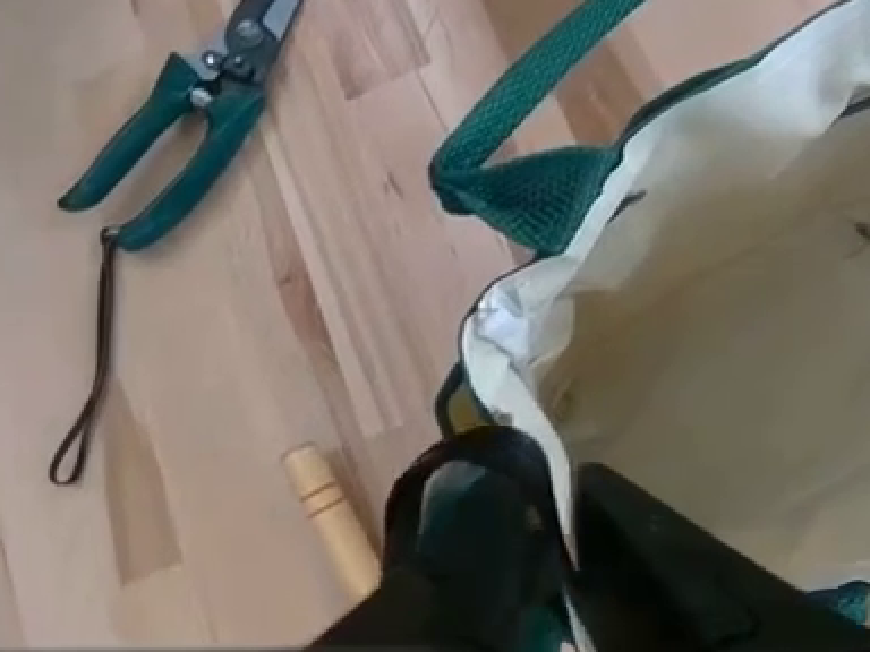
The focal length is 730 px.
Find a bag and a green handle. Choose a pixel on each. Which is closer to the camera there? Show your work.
Bag: pixel (841, 320), depth ≈ 28.4 cm
Green handle: pixel (166, 105), depth ≈ 34.4 cm
Compare the depths: 28.4 < 34.4
Closer: bag
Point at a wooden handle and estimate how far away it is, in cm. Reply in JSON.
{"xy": [306, 467], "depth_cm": 28.7}
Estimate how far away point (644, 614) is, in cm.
7.3
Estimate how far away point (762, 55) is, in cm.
16.3
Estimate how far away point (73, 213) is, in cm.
36.0
